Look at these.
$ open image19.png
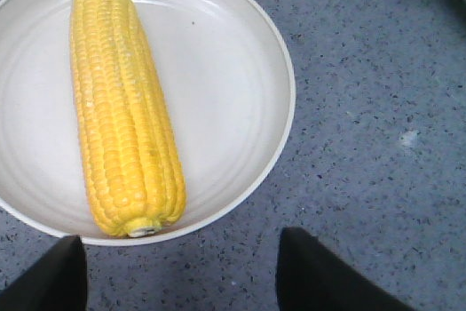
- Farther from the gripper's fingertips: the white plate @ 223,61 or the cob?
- The white plate.
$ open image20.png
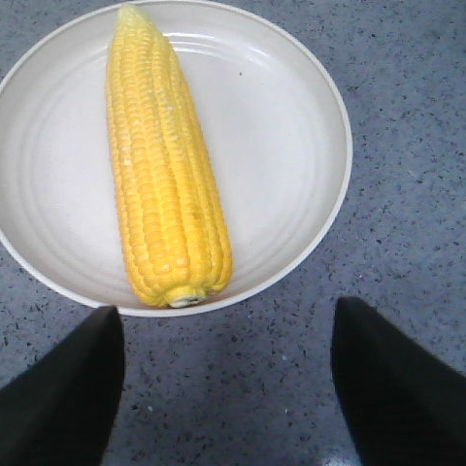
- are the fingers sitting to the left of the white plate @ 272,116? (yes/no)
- Yes.
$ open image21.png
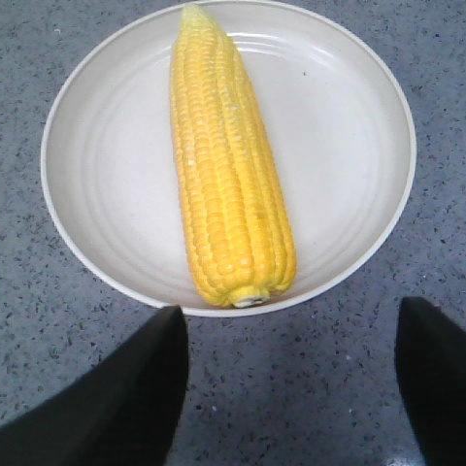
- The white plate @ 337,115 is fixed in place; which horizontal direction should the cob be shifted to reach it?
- Right.
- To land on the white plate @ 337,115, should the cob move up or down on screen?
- Up.
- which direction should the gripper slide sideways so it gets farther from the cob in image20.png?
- Right.
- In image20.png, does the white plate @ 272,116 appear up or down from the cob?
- Up.
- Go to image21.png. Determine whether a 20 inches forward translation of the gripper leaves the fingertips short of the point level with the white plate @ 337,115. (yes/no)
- No.
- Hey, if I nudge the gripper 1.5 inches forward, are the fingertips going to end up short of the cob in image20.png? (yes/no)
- Yes.
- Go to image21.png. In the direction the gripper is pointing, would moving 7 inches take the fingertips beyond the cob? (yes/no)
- Yes.
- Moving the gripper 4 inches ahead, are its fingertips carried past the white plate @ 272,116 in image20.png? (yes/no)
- No.
